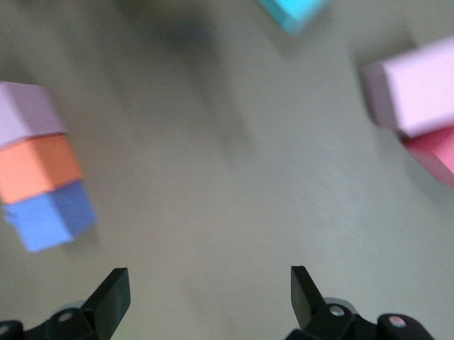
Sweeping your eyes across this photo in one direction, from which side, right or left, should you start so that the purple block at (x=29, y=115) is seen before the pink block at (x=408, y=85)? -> left
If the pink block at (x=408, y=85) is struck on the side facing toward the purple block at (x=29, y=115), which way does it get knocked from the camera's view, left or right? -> right
